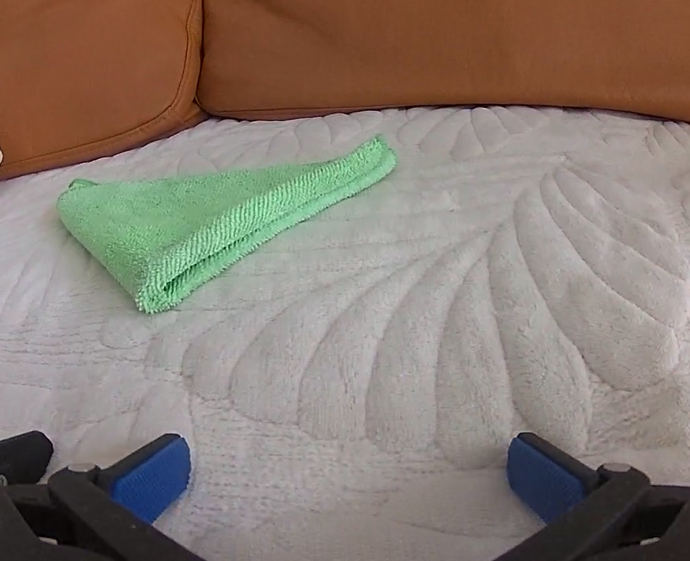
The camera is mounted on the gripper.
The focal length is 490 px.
Input: point column 652, row 116 or point column 113, row 190 nearer to camera
Output: Point column 113, row 190, it seems.
Input: point column 184, row 97 or point column 549, row 461 nearer to camera
Output: Point column 549, row 461, it seems.
Input: point column 42, row 8 or point column 268, row 278 nearer to camera
Output: Point column 268, row 278, it seems.
